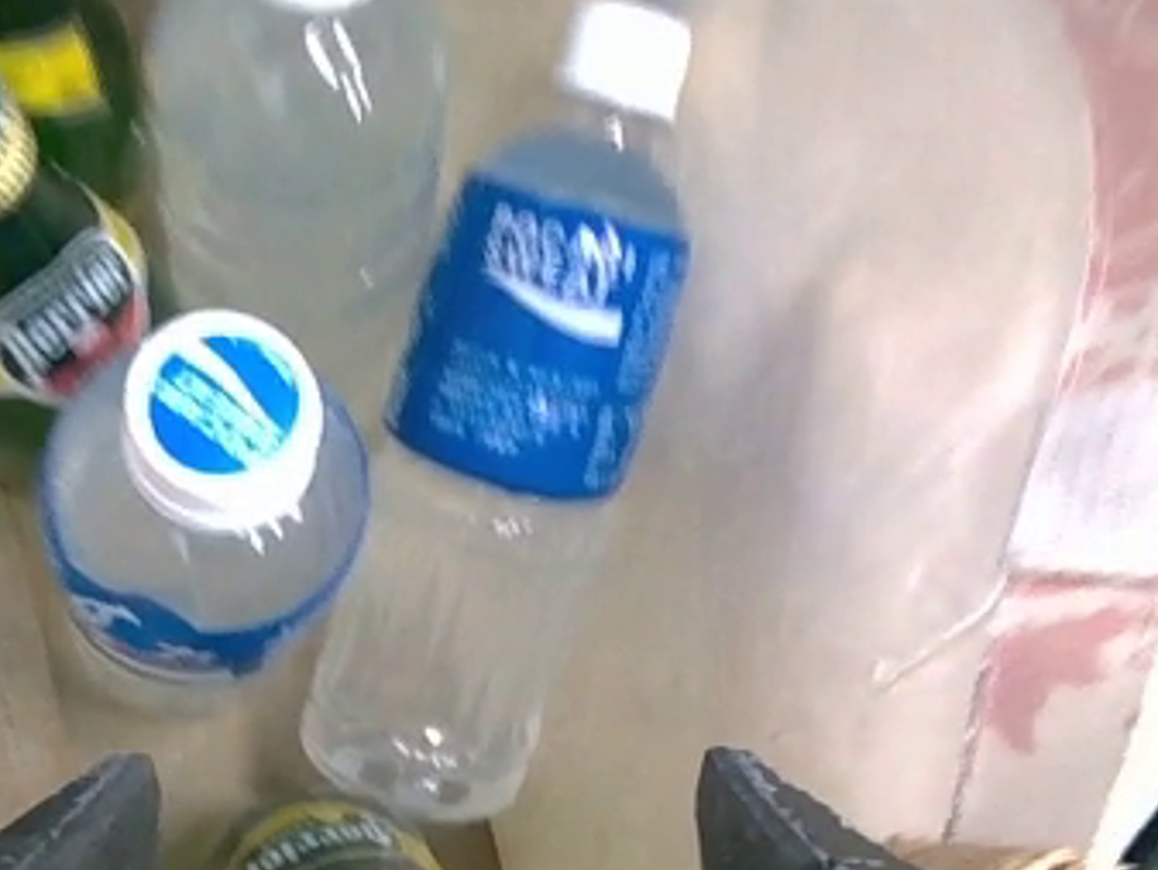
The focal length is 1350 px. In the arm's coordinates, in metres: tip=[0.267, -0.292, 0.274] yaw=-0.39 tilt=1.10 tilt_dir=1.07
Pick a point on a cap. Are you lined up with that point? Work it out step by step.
Cap: at (218, 390)
Going straight down, the gripper lands at: (297, 839)
Error right in the picture ≈ -0.022 m
Error up in the picture ≈ 0.066 m
Picture right, in the arm's axes = (cos(yaw), sin(yaw)) = (cos(-0.39), sin(-0.39)) = (0.925, -0.380)
Picture up, in the arm's axes = (-sin(yaw), cos(yaw)) = (0.380, 0.925)
Move = error right × picture right + error up × picture up = -0.022 × (0.925, -0.380) + 0.066 × (0.380, 0.925) = (0.005, 0.069) m
Goal = tip + move = (0.267, -0.292) + (0.005, 0.069) = (0.272, -0.223) m
Distance to move = √(0.005² + 0.069²) = 0.069 m
Lined up (within 0.02 m)? 0.069 ≥ 0.02, so no
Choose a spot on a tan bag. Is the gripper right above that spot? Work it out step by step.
Tan bag: at (891, 575)
Going straight down, the gripper lands at: (297, 839)
Error right in the picture ≈ 0.097 m
Error up in the picture ≈ 0.043 m
Picture right, in the arm's axes = (cos(yaw), sin(yaw)) = (cos(-0.39), sin(-0.39)) = (0.925, -0.380)
Picture up, in the arm's axes = (-sin(yaw), cos(yaw)) = (0.380, 0.925)
Move = error right × picture right + error up × picture up = 0.097 × (0.925, -0.380) + 0.043 × (0.380, 0.925) = (0.106, 0.003) m
Goal = tip + move = (0.267, -0.292) + (0.106, 0.003) = (0.373, -0.289) m
Distance to move = √(0.106² + 0.003²) = 0.106 m
Lined up (within 0.02 m)? 0.106 ≥ 0.02, so no
